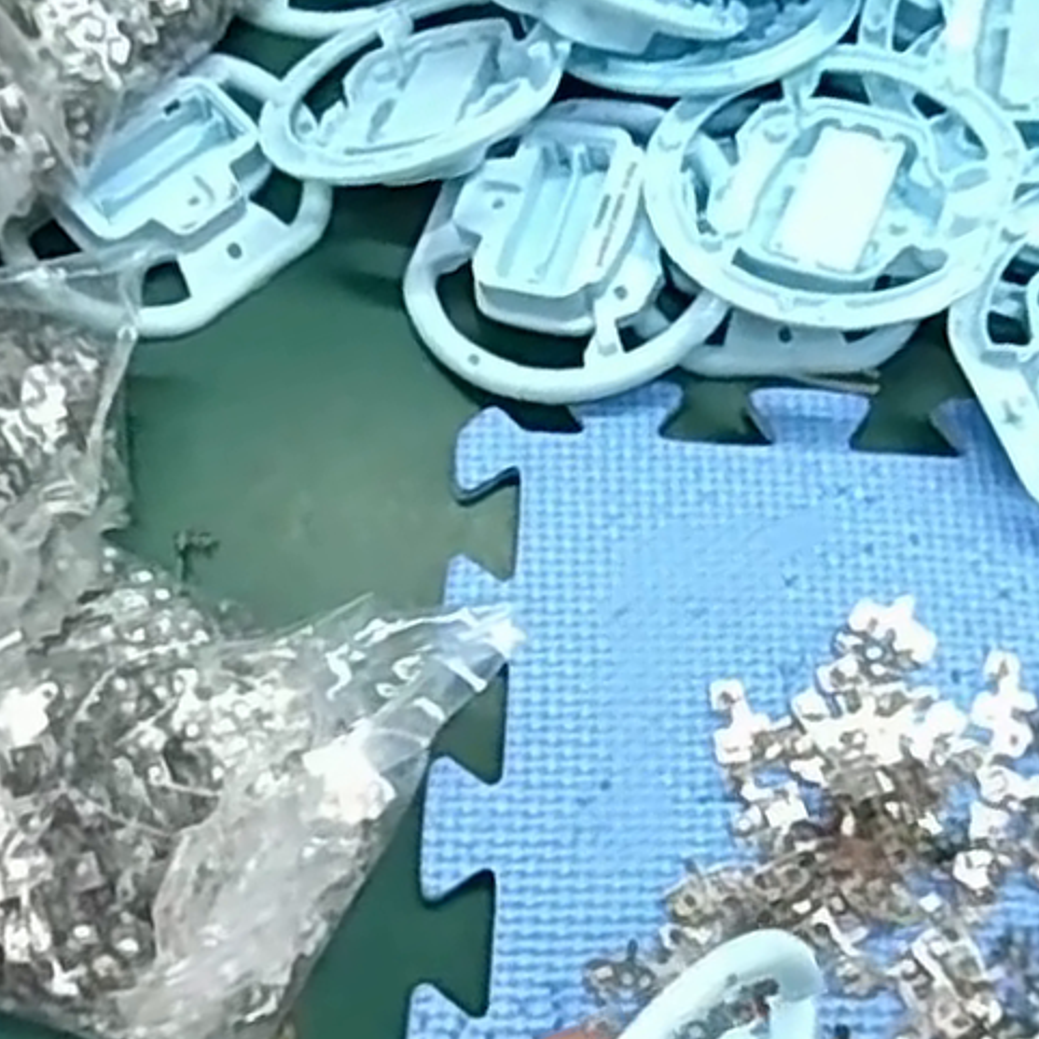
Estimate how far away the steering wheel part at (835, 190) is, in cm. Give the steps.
Opposite edges: (643, 183), (1021, 183)
Real size ≈ 10.8 cm
Apparent size = 1021 − 643 = 378 px
Focal length ≈ 1410 px
Distance = focal length × real size / apparent size = 1410 × 10.8 / 378 = 40.3 cm
